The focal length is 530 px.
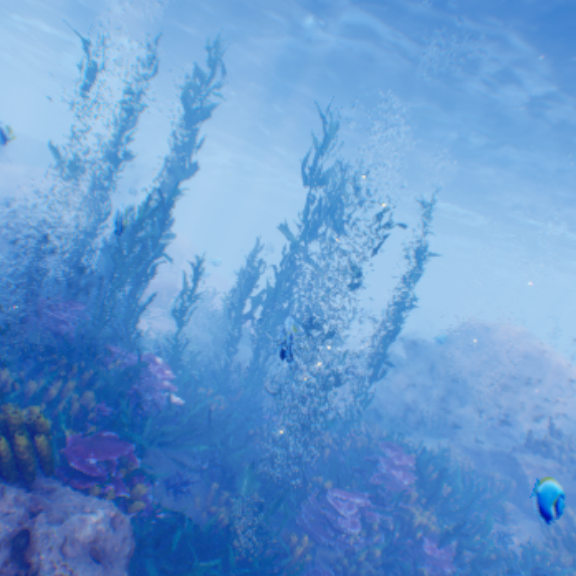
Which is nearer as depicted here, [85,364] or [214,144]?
[85,364]

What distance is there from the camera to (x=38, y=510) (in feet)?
18.5

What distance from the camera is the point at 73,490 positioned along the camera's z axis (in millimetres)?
6094

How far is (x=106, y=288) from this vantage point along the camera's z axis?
13328 millimetres

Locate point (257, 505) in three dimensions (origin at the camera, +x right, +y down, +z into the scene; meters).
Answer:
(-0.49, 3.56, 8.57)

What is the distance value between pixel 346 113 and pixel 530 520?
67.0 ft

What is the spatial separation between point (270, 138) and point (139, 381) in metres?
30.0

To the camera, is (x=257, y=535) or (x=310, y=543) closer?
(x=257, y=535)

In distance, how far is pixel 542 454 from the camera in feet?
43.1

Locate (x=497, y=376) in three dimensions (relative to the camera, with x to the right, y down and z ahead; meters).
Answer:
(8.91, 3.79, 22.11)

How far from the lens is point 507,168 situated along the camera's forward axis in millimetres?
25516

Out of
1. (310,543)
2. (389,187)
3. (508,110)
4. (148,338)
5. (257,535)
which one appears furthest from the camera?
(389,187)

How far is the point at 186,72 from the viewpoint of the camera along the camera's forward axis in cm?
3030

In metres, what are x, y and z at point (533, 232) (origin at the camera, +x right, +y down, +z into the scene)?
(16.91, -3.76, 35.92)

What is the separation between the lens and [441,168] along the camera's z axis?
97.1 feet

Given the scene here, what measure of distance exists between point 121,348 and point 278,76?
1864 centimetres

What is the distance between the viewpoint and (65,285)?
46.5 feet

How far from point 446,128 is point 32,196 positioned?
23.6 m

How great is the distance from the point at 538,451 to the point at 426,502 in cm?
410

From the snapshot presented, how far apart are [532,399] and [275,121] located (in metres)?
22.0

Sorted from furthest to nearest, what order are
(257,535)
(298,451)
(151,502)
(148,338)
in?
(148,338)
(298,451)
(257,535)
(151,502)

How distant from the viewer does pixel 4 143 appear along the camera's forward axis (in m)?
9.15

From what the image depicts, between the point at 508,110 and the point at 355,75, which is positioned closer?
the point at 508,110
